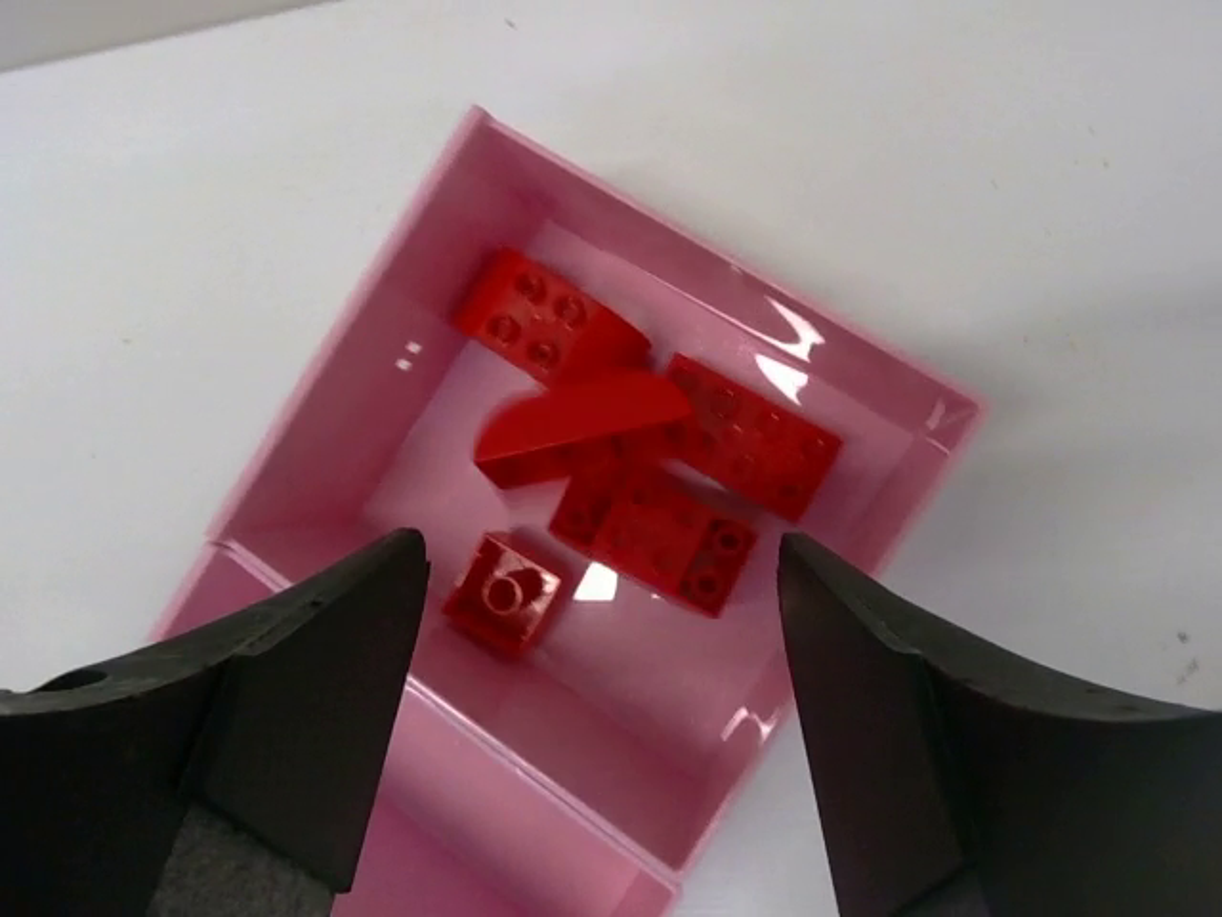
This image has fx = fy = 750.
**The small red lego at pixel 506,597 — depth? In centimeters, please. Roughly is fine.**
26

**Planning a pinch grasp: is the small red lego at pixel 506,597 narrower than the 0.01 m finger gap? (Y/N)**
N

